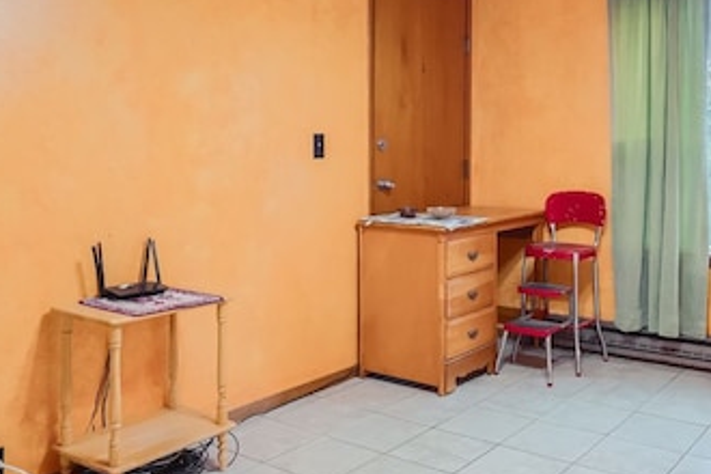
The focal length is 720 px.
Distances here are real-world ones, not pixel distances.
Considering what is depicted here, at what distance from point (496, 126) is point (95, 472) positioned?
9.43 feet

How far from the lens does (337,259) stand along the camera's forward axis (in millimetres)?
3800

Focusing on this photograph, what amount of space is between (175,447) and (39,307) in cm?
67

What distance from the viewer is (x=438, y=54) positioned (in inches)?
169

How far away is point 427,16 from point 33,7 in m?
2.27

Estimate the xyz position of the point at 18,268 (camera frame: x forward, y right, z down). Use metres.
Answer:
(2.65, -1.12, 0.09)

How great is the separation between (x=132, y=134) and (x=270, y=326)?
1.11 meters

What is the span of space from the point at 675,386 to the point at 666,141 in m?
1.26

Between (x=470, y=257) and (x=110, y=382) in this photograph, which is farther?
(x=470, y=257)

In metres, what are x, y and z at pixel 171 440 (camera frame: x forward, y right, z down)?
(2.74, -0.62, 0.70)

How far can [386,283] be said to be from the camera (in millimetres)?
3780

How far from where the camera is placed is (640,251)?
3835 mm

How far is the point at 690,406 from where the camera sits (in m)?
3.29

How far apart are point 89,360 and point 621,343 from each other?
8.98ft

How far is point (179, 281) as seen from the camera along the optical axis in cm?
312

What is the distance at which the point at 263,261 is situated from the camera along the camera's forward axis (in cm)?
344

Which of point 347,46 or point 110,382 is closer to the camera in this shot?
point 110,382

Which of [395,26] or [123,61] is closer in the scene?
[123,61]

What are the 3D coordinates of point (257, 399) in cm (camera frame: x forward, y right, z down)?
(348, -42, 72)

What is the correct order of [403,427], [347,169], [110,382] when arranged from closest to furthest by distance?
[110,382]
[403,427]
[347,169]

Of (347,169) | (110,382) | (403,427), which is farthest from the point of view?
(347,169)

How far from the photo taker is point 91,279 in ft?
9.35

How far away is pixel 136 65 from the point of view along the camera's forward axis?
2.90 meters
